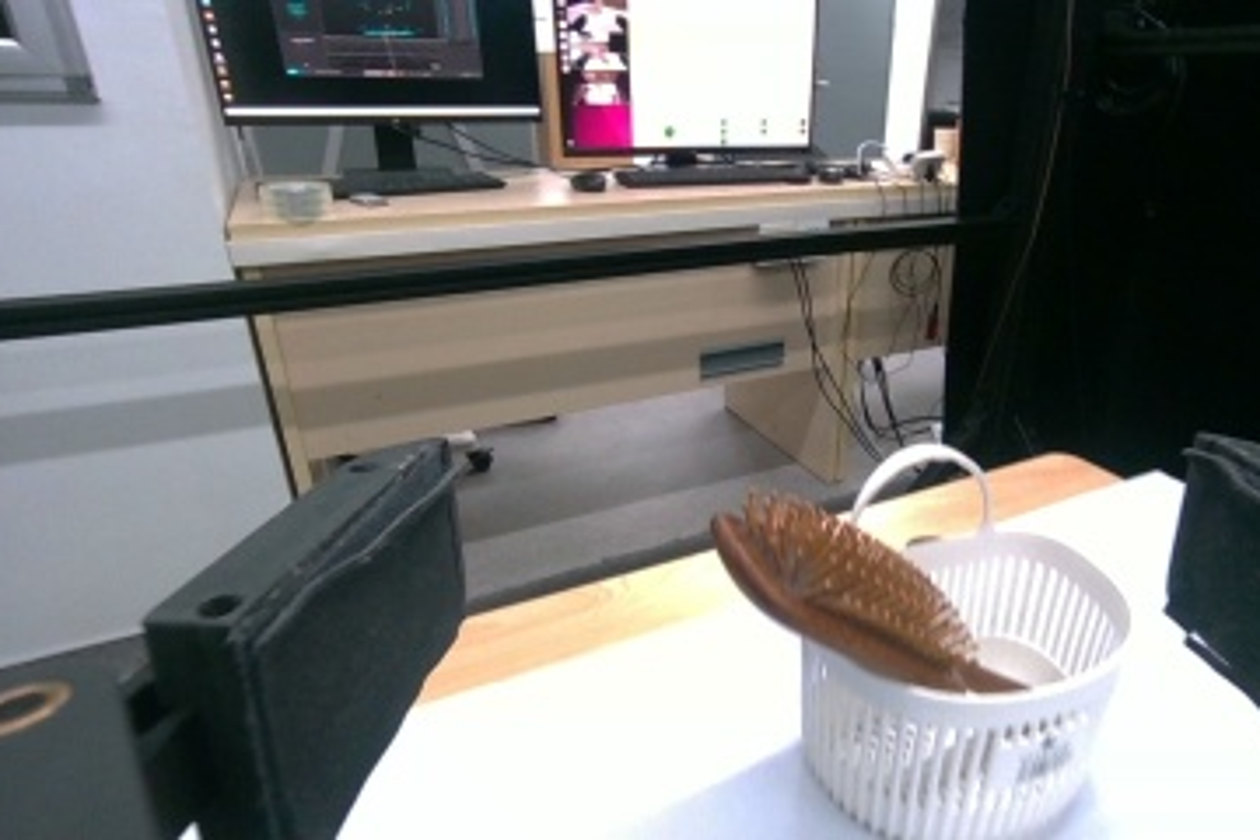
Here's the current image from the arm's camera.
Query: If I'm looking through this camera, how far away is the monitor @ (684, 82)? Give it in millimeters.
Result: 1712mm
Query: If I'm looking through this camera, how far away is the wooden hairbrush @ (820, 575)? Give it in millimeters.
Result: 297mm
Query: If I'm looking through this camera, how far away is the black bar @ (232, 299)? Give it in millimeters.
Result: 928mm
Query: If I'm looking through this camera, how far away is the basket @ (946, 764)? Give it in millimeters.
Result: 324mm
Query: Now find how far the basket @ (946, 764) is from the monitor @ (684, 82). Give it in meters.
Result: 1.673m
